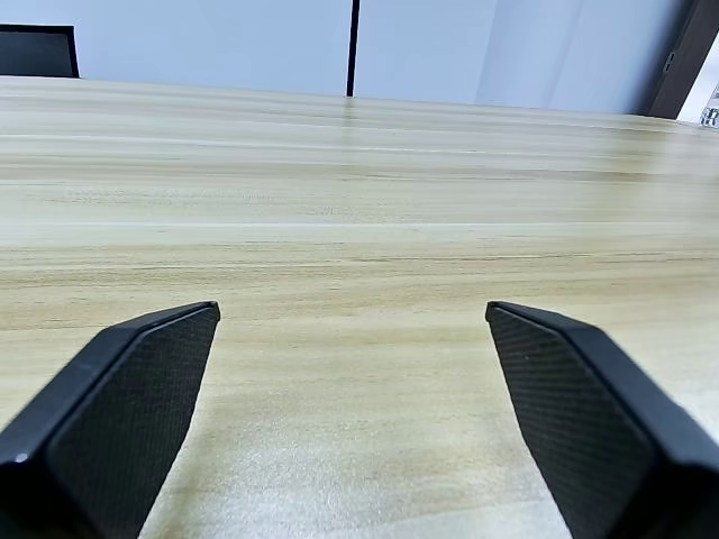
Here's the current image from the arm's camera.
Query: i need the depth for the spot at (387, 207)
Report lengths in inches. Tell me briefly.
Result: The spot at (387, 207) is at a depth of 9.2 in.
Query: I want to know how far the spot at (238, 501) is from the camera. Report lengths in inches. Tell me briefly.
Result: The spot at (238, 501) lies at roughly 3.2 in from the camera.
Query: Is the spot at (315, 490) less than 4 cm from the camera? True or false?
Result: False
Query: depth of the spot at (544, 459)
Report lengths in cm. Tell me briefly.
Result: From the lens, the spot at (544, 459) is about 7.5 cm away.
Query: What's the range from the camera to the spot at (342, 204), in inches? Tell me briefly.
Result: Relative to the camera, the spot at (342, 204) sits at a depth of 9.1 in.
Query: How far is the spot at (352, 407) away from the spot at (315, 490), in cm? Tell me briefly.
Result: Between the spot at (352, 407) and the spot at (315, 490), the distance is 2.6 cm.
